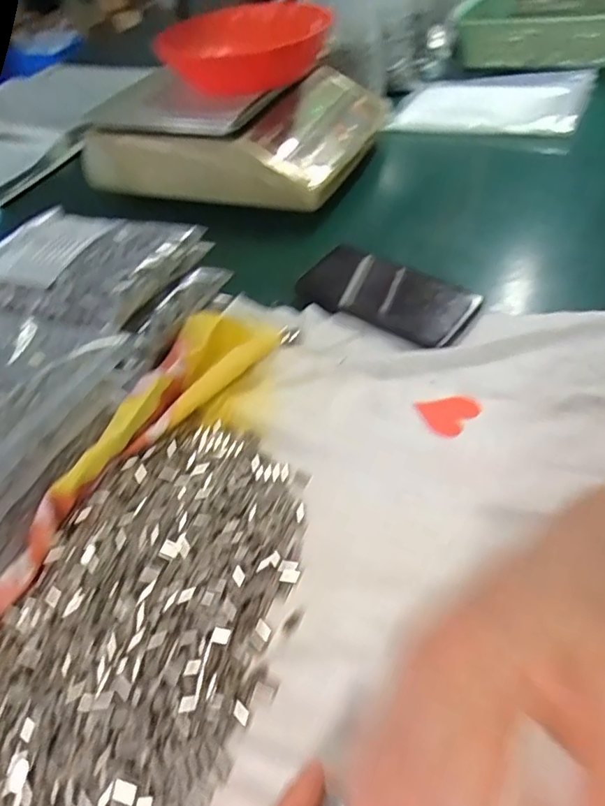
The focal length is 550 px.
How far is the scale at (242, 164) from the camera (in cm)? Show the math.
Endpoints: (89, 186), (388, 109)
Actual span ~ 41.2 cm
Apparent span = sqrt((388 - 89)**2 + (186 - 109)**2) = 309 px
Distance from the camera = focal length * actual span / apparent span = 550 * 41.2 / 309 = 73.3 cm
